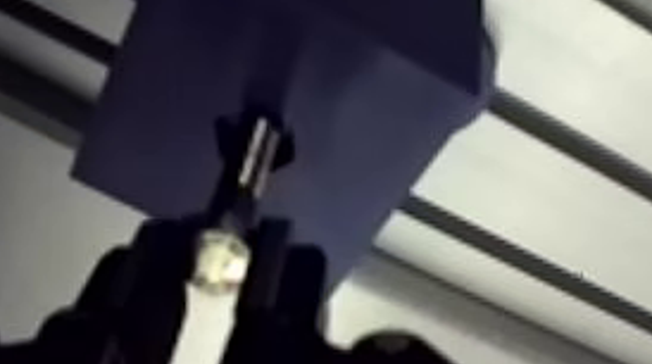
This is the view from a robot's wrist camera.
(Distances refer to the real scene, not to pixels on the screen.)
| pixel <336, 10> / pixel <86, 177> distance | 7.8 centimetres |
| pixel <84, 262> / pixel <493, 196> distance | 15.0 centimetres |
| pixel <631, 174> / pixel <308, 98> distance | 14.0 centimetres |
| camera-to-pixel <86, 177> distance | 22.2 centimetres |
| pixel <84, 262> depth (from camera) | 32.9 centimetres |
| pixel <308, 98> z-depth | 19.8 centimetres |
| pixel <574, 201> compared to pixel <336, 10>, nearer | pixel <336, 10> |
